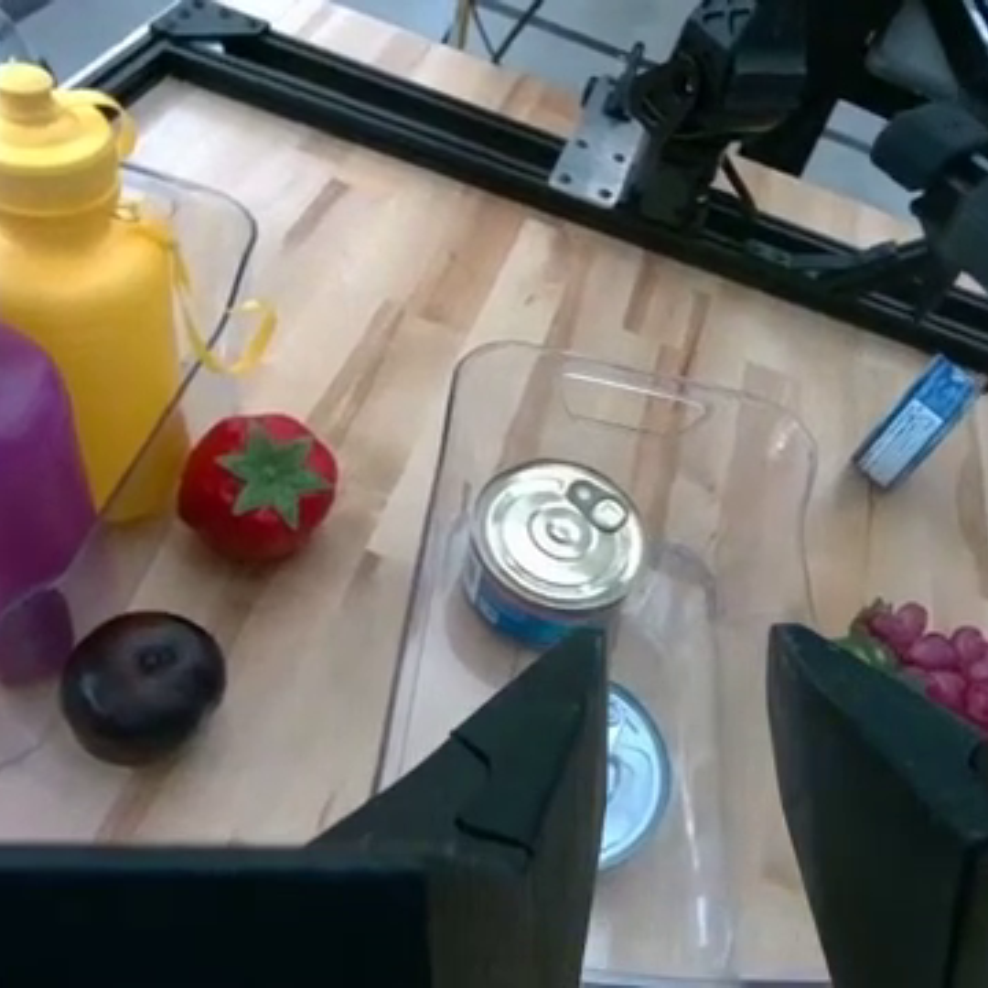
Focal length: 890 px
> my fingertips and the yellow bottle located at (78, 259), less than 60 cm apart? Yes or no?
Yes
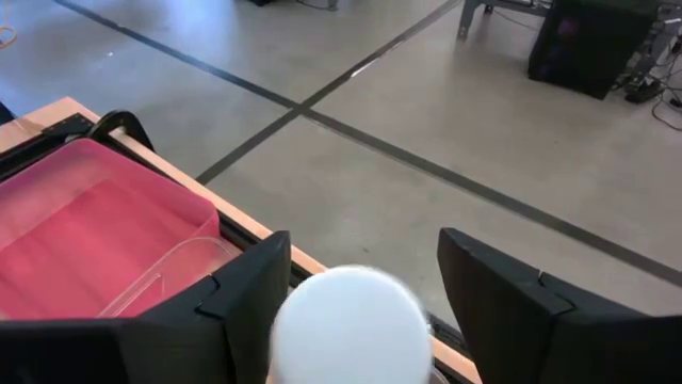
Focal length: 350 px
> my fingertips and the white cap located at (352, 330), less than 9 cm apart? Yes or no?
Yes
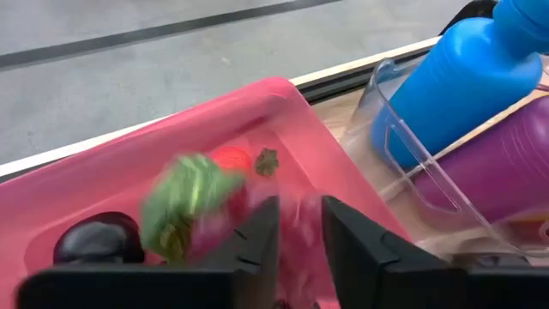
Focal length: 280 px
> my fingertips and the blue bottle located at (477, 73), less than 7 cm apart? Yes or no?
No
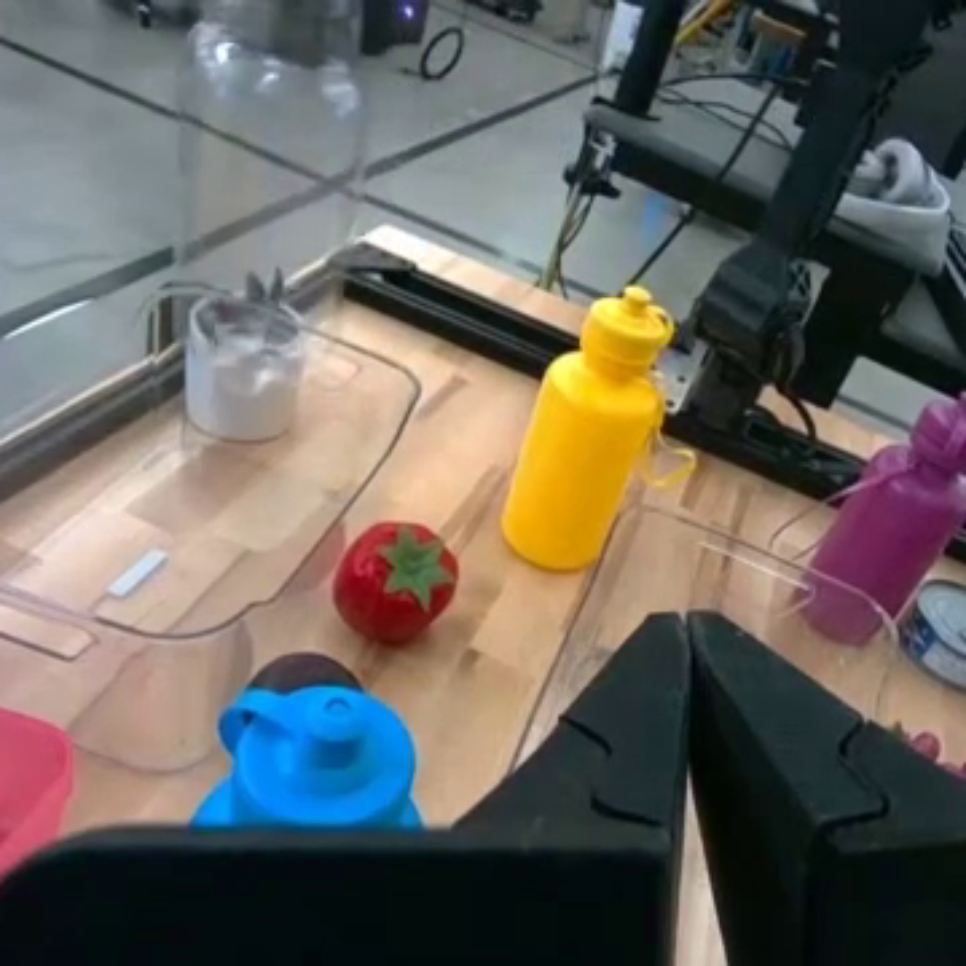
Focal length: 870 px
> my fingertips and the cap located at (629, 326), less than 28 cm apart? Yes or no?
No
